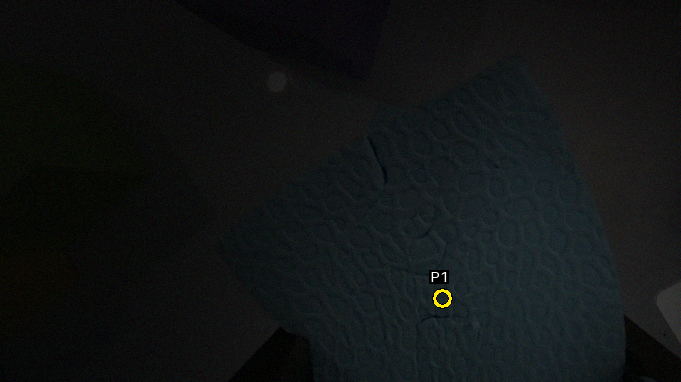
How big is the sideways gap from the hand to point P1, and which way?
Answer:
left: 0.2 cm
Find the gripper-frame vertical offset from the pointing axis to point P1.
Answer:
up: 1.5 cm
